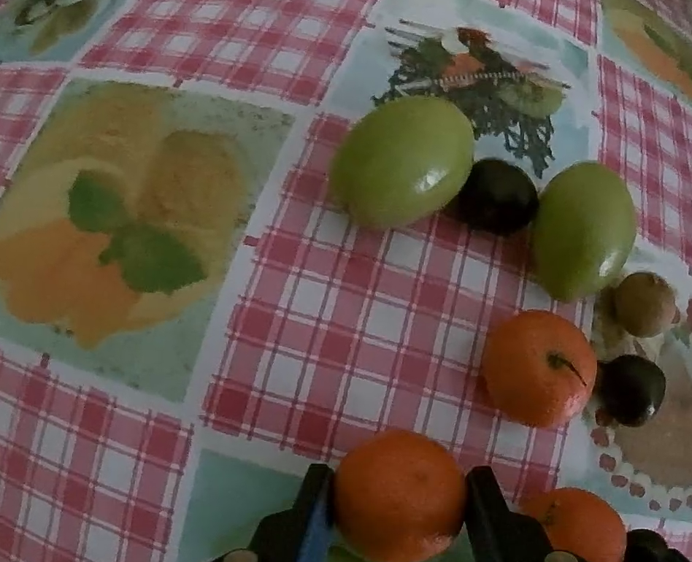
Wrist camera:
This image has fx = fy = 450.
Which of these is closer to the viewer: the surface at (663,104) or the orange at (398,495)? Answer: orange at (398,495)
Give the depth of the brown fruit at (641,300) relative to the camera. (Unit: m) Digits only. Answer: 0.143
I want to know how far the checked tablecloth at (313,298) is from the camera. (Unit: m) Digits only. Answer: 0.147
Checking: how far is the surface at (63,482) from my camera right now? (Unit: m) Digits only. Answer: 0.116
